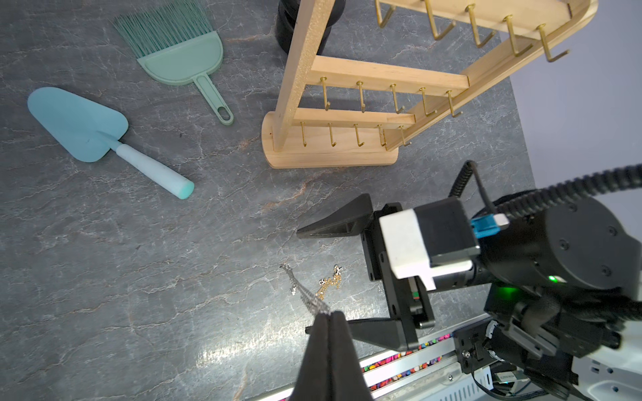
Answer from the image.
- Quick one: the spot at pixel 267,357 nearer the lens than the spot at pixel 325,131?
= yes
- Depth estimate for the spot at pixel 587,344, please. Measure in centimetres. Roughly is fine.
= 16
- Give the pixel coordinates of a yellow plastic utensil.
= not in view
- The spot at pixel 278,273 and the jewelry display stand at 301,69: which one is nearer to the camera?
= jewelry display stand at 301,69
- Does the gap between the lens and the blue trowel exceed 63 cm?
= no
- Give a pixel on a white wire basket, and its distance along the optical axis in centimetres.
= not visible
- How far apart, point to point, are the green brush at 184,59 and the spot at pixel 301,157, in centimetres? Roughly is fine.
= 22
